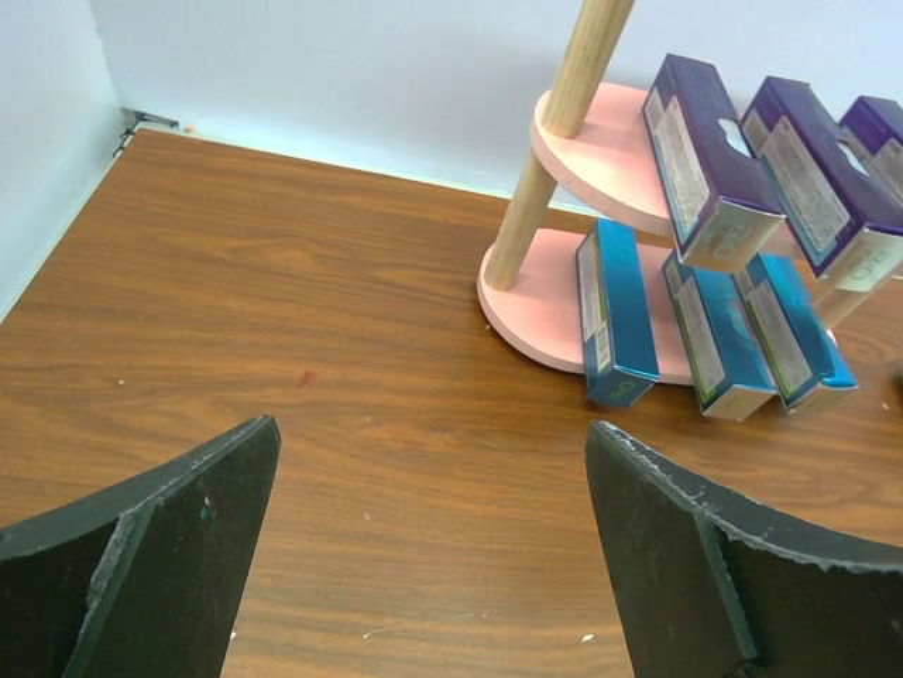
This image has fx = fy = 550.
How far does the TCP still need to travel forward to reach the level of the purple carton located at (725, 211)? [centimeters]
17.2 cm
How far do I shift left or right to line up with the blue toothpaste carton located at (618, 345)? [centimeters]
Right: 13.7 cm
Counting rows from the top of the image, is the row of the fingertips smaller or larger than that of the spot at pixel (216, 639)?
Smaller
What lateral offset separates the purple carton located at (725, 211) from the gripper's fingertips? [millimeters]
Right: 155 mm
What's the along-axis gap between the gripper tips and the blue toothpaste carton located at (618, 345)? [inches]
8.4 in
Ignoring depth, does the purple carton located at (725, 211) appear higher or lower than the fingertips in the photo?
Higher
